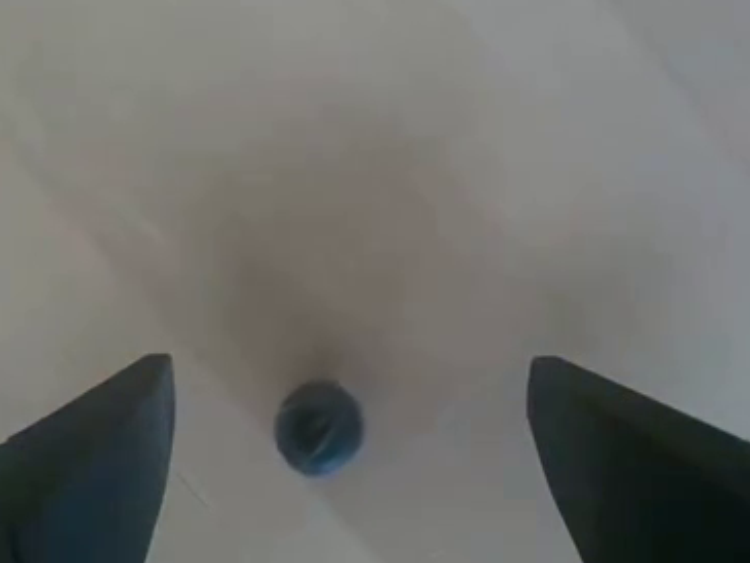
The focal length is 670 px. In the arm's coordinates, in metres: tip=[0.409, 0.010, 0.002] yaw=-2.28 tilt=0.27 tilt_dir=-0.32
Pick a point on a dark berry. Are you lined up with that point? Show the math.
Dark berry: pixel (321, 428)
Spot straight below the gripper: (369, 382)
Gap right in the picture: about -0.008 m
Gap up in the picture: about -0.008 m
Picture right, in the arm's axes = (cos(yaw), sin(yaw)) = (cos(-2.28), sin(-2.28)) = (-0.651, -0.759)
Picture up, in the arm's axes = (-sin(yaw), cos(yaw)) = (0.759, -0.651)
Move = gap right * picture right + gap up * picture up = -0.008 * (-0.651, -0.759) + (-0.008) * (0.759, -0.651) = (-0.001, 0.011) m
New position = tip + move = (0.409, 0.010) + (-0.001, 0.011) = (0.408, 0.021) m
Distance to move = sqrt((-0.001)^2 + 0.011^2) = 0.011 m
Lined up (within 0.02 m)? 0.011 < 0.02, so yes
